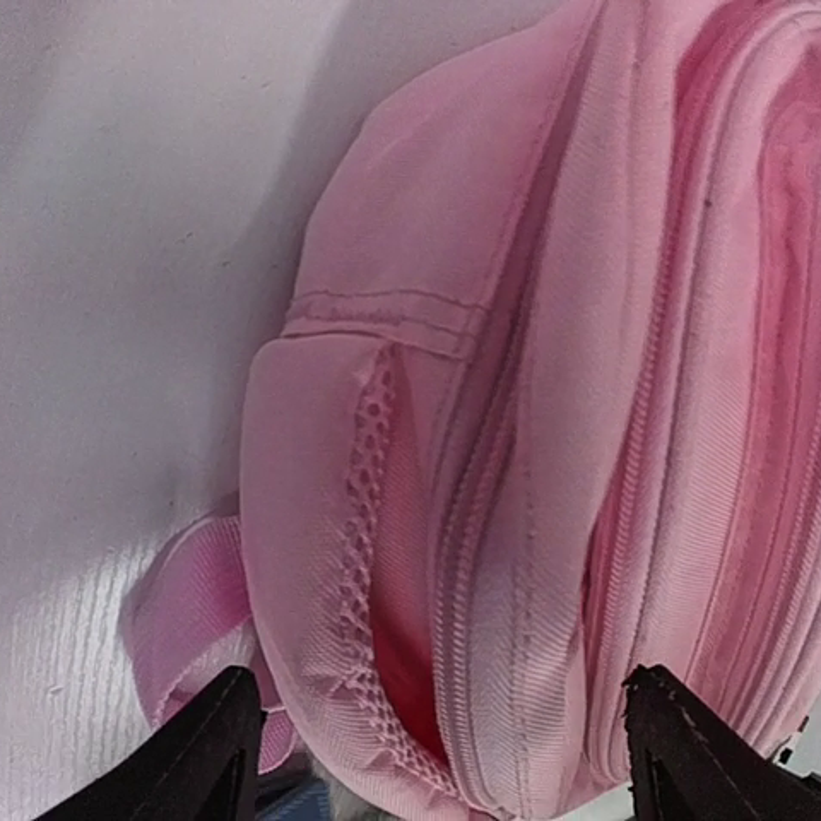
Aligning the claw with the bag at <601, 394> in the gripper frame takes 2 cm right and 5 cm up.
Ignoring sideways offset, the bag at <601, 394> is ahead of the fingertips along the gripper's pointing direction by 1 cm.
